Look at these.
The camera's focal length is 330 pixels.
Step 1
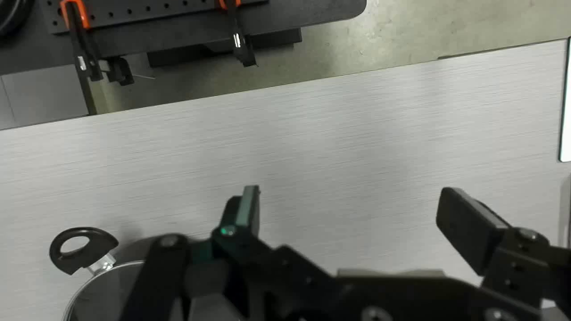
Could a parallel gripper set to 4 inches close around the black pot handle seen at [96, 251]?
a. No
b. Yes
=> b
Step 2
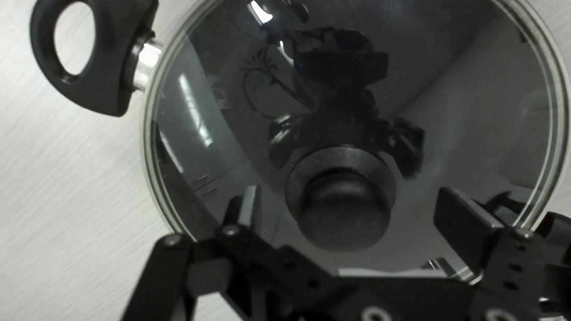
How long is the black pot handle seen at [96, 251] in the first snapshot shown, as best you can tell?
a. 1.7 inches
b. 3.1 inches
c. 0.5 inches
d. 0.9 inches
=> b
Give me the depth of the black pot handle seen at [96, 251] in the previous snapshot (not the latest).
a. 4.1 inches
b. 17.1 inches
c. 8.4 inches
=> b
